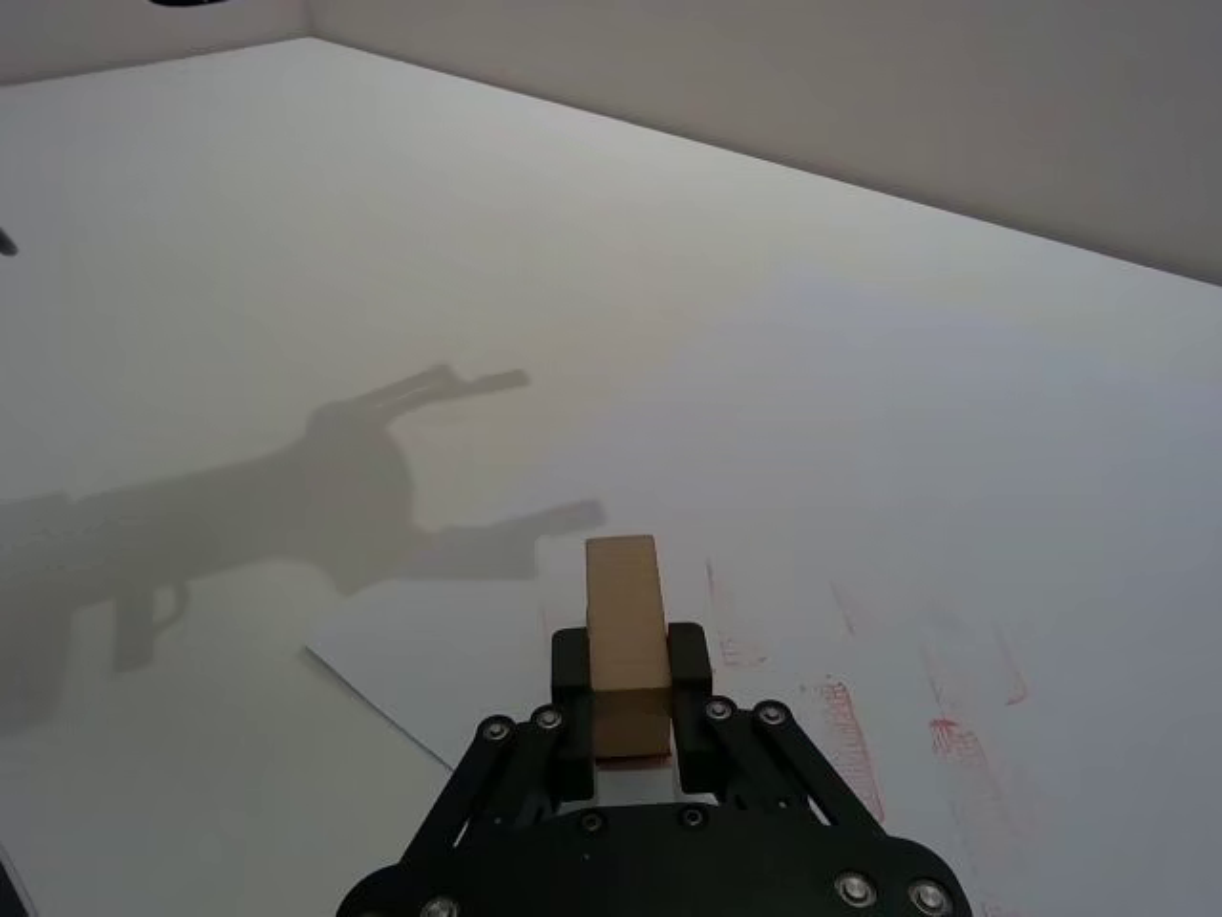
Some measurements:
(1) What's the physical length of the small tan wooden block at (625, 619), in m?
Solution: Roughly 0.049 m at its longest.
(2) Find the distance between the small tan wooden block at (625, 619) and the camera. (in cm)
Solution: That's 16.8 cm.
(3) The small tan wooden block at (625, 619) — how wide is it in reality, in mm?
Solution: Looks like 16 mm.
